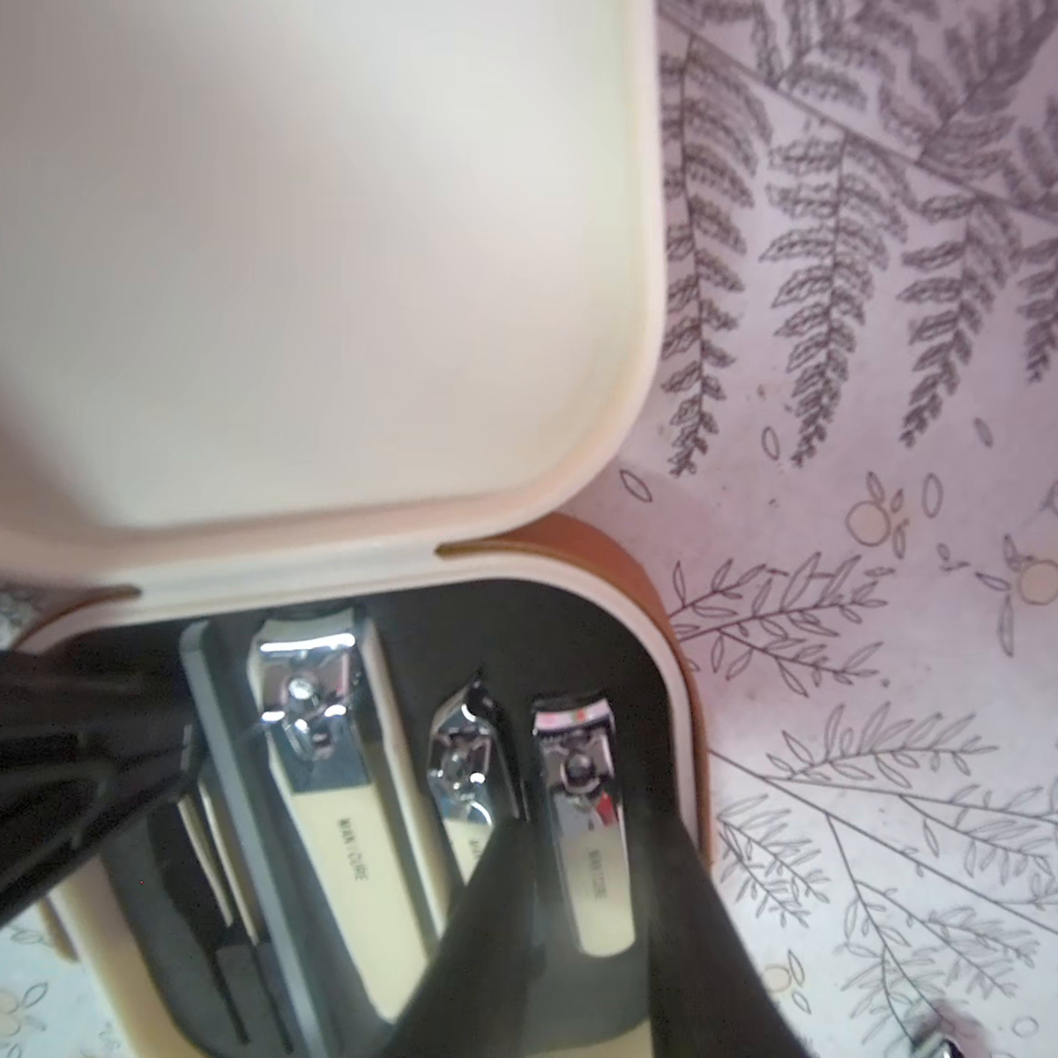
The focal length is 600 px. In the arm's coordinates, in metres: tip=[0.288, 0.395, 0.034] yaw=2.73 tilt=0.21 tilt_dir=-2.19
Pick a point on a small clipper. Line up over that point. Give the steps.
Small clipper: at (597, 892)
Going straight down, the gripper lands at: (589, 859)
Offset right in the picture ≈ 0.001 m
Offset up in the picture ≈ -0.008 m
Picture right, in the arm's axes = (cos(yaw), sin(yaw)) = (cos(2.73), sin(2.73)) = (-0.916, 0.400)
Picture up, in the arm's axes = (-sin(yaw), cos(yaw)) = (-0.400, -0.916)
Move = offset right · picture right + offset up · picture up = 0.001 · (-0.916, 0.400) + (-0.008) · (-0.400, -0.916) = (0.002, 0.008) m
Target = tip + move = (0.288, 0.395) + (0.002, 0.008) = (0.290, 0.403) m
Distance to move = √(0.002² + 0.008²) = 0.008 m
Lined up before moving (within 0.02 m)? 0.008 < 0.02, so yes
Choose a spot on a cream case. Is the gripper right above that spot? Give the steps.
Cream case: at (205, 274)
Going straight down, the gripper lands at: (589, 859)
Offset right in the picture ≈ -0.044 m
Offset up in the picture ≈ 0.081 m
Picture right, in the arm's axes = (cos(yaw), sin(yaw)) = (cos(2.73), sin(2.73)) = (-0.916, 0.400)
Picture up, in the arm's axes = (-sin(yaw), cos(yaw)) = (-0.400, -0.916)
Move = offset right · picture right + offset up · picture up = -0.044 · (-0.916, 0.400) + 0.081 · (-0.400, -0.916) = (0.008, -0.092) m
Target = tip + move = (0.288, 0.395) + (0.008, -0.092) = (0.296, 0.303) m
Distance to move = √(0.008² + (-0.092)²) = 0.092 m
Lined up (within 0.02 m)? 0.092 ≥ 0.02, so no
